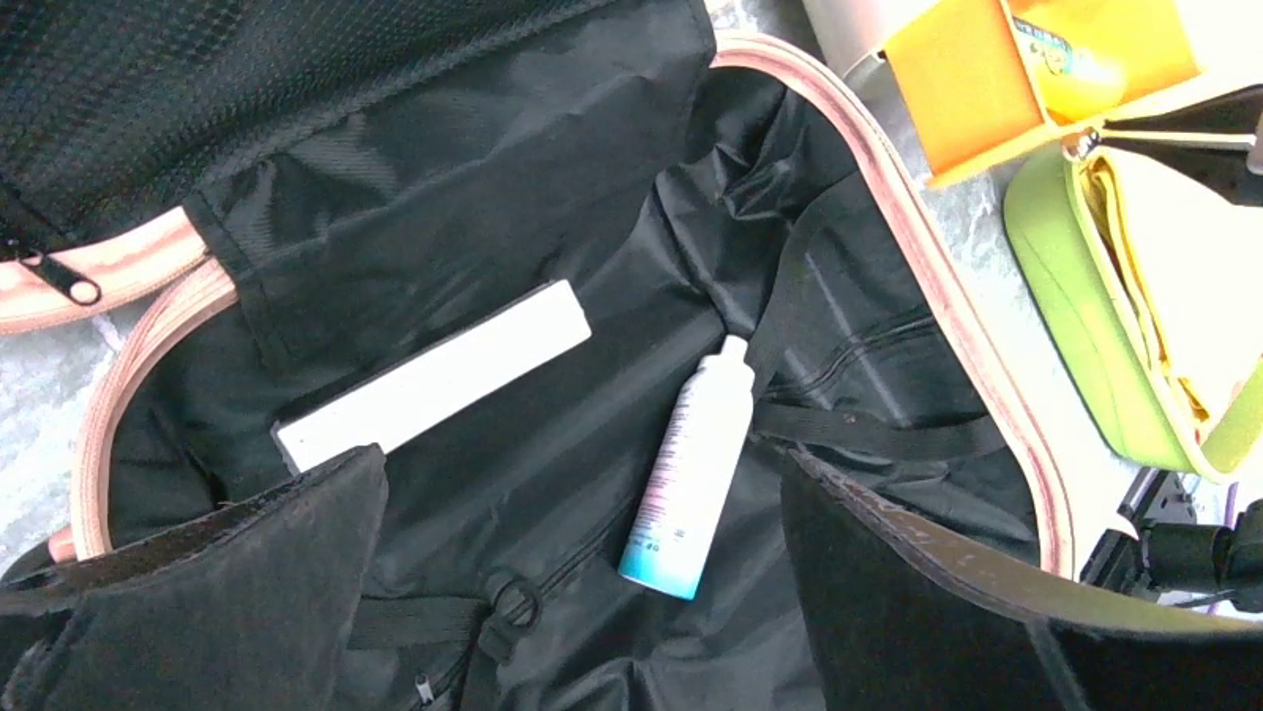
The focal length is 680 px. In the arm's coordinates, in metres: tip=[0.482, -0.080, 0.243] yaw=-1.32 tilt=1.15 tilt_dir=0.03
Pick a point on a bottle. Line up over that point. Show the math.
Bottle: at (681, 506)
Going straight down, the gripper lands at: (408, 496)
Offset right in the image ~ 0.143 m
Offset up in the image ~ -0.002 m
Image right, in the arm's axes = (cos(yaw), sin(yaw)) = (cos(-1.32), sin(-1.32)) = (0.248, -0.969)
Image up, in the arm's axes = (-sin(yaw), cos(yaw)) = (0.969, 0.248)
Move = offset right * image right + offset up * image up = 0.143 * (0.248, -0.969) + (-0.002) * (0.969, 0.248) = (0.034, -0.139) m
Target = tip + move = (0.482, -0.080) + (0.034, -0.139) = (0.516, -0.219) m
Distance to move = sqrt(0.034**2 + (-0.139)**2) = 0.143 m
Lined up to begin with (within 0.02 m)? 0.143 >= 0.02, so no
